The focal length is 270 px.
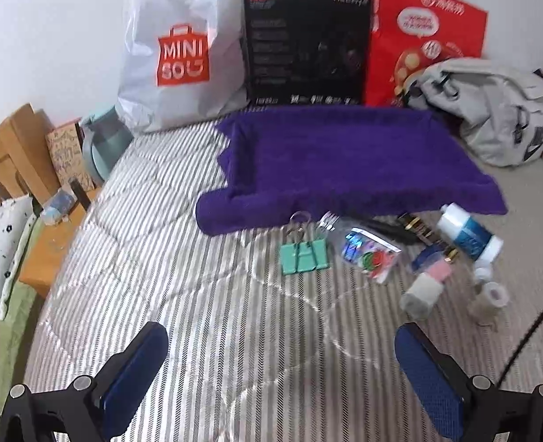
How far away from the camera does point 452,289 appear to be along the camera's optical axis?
0.214m

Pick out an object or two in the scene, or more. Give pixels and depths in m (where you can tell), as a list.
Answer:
- black box (306, 45): 0.393 m
- white Miniso bag (180, 45): 0.338 m
- green binder clip (303, 257): 0.242 m
- purple towel (343, 160): 0.351 m
- clear bottle (359, 247)
- red paper bag (423, 36): 0.328 m

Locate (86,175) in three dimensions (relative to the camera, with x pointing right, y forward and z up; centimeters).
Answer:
(-52.2, 63.3, 13.9)

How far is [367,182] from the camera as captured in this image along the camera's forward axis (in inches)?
12.51

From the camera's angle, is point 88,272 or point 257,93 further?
point 257,93

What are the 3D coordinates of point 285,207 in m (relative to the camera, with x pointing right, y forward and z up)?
(0.013, 0.264, 0.013)

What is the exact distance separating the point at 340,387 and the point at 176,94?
452 mm

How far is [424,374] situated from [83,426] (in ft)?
0.353

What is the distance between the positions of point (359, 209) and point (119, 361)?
256mm

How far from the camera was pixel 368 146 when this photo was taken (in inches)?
14.82

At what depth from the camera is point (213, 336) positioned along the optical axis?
20.7 cm

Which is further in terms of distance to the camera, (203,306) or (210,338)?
(203,306)

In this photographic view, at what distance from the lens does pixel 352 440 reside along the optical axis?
0.460 ft

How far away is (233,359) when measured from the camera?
0.192m

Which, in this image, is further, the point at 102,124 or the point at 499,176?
the point at 102,124

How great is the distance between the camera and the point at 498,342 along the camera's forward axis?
0.168 metres

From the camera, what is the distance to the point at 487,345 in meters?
0.169

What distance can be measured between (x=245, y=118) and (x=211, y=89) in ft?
0.288
